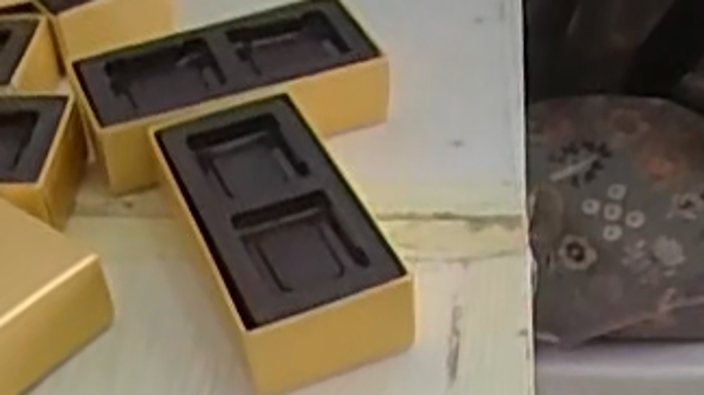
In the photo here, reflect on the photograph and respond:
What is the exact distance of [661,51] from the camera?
0.781m

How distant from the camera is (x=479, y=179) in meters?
0.458

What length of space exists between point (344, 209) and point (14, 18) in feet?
0.627

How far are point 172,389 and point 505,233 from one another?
130mm

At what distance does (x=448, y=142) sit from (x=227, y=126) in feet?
0.296

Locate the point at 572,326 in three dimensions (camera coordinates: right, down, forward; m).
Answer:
(0.132, 0.078, 0.742)

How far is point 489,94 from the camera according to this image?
50.0cm

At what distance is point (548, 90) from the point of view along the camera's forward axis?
2.690ft

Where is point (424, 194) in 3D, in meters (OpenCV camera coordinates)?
(0.027, -0.001, 0.452)

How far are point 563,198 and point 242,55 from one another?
305 millimetres

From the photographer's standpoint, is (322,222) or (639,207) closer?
(322,222)

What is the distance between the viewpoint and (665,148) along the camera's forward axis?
75.3 centimetres

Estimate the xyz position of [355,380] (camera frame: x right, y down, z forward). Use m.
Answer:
(0.001, 0.058, 0.386)

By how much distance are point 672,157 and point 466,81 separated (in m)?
0.279

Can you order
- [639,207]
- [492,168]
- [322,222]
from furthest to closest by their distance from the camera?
[639,207] > [492,168] > [322,222]

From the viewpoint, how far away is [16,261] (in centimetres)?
39.8

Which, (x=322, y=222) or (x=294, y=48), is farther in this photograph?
(x=294, y=48)

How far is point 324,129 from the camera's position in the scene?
480mm

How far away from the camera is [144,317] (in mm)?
413

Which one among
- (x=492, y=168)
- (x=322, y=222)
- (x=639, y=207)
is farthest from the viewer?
(x=639, y=207)

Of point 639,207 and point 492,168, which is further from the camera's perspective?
point 639,207

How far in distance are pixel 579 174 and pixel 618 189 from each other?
2.5 centimetres

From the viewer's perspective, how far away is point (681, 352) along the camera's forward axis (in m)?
0.790
